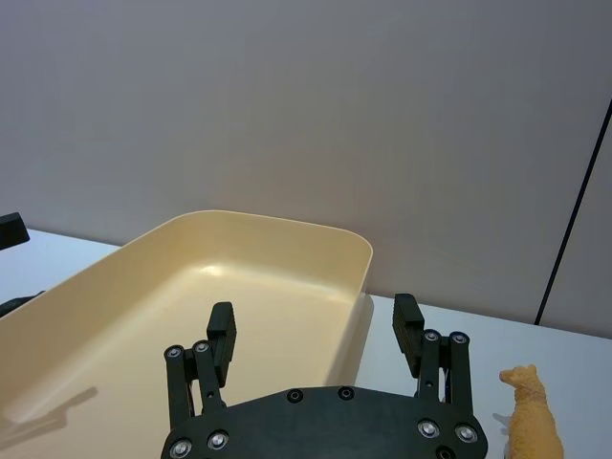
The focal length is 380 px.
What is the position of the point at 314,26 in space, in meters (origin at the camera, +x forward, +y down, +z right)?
(0.349, -0.190, 0.009)

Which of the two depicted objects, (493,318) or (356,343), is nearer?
(356,343)

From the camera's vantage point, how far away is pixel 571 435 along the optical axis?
0.293 m

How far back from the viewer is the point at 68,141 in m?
0.498

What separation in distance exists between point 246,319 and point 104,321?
13.9 centimetres

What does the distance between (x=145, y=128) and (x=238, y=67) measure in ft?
0.489

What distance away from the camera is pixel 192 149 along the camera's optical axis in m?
0.450

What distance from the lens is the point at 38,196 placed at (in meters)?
0.559

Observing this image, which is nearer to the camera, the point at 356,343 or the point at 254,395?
the point at 254,395

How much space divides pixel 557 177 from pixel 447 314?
17.8cm

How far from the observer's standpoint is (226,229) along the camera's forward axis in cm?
47.5

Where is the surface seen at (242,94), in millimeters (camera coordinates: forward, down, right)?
(400, -145, -67)

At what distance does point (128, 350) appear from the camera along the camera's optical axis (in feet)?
1.183

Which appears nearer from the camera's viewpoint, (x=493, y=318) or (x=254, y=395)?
(x=254, y=395)

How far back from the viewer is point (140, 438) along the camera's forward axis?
284 millimetres

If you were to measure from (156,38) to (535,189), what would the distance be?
1.361 ft

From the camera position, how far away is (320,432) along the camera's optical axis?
10.4 centimetres
